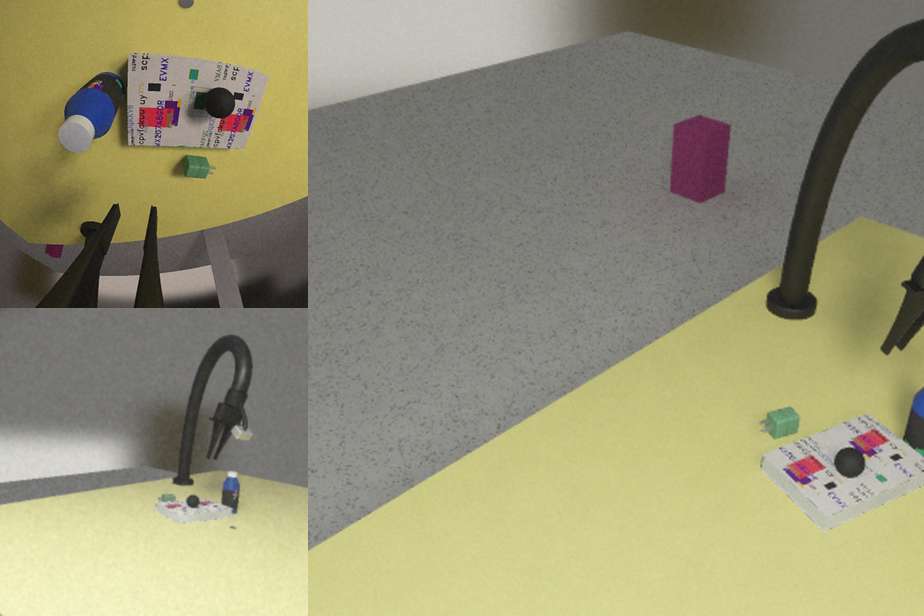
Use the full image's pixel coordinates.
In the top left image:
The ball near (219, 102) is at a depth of 189mm.
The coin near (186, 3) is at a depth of 166mm.
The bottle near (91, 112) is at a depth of 150mm.
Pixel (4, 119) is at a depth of 258mm.
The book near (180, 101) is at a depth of 227mm.
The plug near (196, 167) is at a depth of 292mm.
